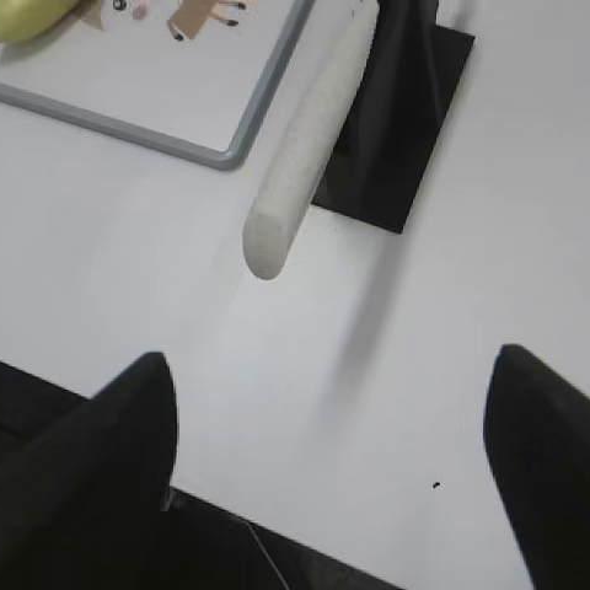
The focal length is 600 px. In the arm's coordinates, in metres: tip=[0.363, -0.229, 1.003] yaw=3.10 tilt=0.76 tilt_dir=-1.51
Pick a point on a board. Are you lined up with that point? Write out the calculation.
Board: pixel (177, 80)
Going straight down, the gripper lands at: (365, 449)
Gap right in the image ≈ -0.122 m
Gap up in the image ≈ 0.244 m
Image right, in the arm's axes = (cos(yaw), sin(yaw)) = (cos(3.10), sin(3.10)) = (-0.999, 0.042)
Image up, in the arm's axes = (-sin(yaw), cos(yaw)) = (-0.042, -0.999)
Move = gap right × image right + gap up × image up = -0.122 × (-0.999, 0.042) + 0.244 × (-0.042, -0.999) = (0.112, -0.249) m
Target = tip + move = (0.363, -0.229) + (0.112, -0.249) = (0.475, -0.478) m
Length of the move = √(0.112² + (-0.249)²) = 0.273 m
Lined up (within 0.02 m)? 0.273 ≥ 0.02, so no
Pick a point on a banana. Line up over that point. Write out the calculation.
Banana: pixel (10, 21)
Going straight down, the gripper lands at: (365, 449)
Gap right in the image ≈ -0.229 m
Gap up in the image ≈ 0.277 m
Image right, in the arm's axes = (cos(yaw), sin(yaw)) = (cos(3.10), sin(3.10)) = (-0.999, 0.042)
Image up, in the arm's axes = (-sin(yaw), cos(yaw)) = (-0.042, -0.999)
Move = gap right × image right + gap up × image up = -0.229 × (-0.999, 0.042) + 0.277 × (-0.042, -0.999) = (0.217, -0.286) m
Target = tip + move = (0.363, -0.229) + (0.217, -0.286) = (0.580, -0.515) m
Length of the move = √(0.217² + (-0.286)²) = 0.359 m
Lined up before the move (within 0.02 m)? 0.359 ≥ 0.02, so no
